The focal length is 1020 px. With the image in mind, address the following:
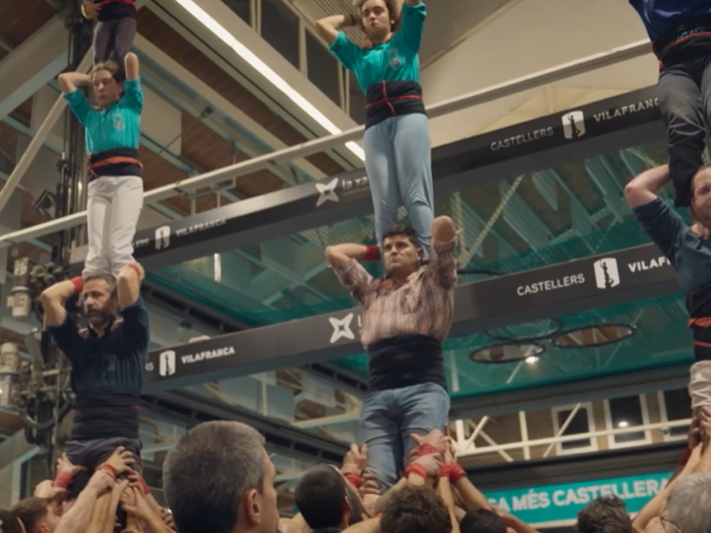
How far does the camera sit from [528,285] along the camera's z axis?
7.22 metres

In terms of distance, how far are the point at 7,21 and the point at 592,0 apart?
251 inches

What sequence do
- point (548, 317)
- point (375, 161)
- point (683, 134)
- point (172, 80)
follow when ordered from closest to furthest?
point (683, 134), point (375, 161), point (548, 317), point (172, 80)

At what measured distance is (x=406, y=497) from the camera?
8.82ft

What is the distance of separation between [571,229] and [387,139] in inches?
173

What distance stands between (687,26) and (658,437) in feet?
40.0

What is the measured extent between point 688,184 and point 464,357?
6.36 metres

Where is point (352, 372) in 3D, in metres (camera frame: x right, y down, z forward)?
(-0.04, 1.21, 11.70)

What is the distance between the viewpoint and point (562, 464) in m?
11.8

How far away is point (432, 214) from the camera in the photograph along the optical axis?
195 inches

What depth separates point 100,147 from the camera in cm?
565

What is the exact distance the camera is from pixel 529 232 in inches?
365

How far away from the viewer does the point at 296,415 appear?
16242mm

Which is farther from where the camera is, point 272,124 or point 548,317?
point 272,124

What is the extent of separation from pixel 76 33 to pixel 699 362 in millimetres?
6944

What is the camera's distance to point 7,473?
16133mm

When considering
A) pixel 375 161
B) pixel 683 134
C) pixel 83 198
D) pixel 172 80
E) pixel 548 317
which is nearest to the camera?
pixel 683 134

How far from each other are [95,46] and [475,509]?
3.50m

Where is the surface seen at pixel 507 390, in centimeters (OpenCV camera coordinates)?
(162, 133, 1108)

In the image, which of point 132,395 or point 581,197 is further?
point 581,197

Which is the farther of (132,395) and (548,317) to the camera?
(548,317)

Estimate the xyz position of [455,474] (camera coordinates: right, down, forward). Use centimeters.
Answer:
(38, 79, 391)

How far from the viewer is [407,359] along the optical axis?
14.4ft
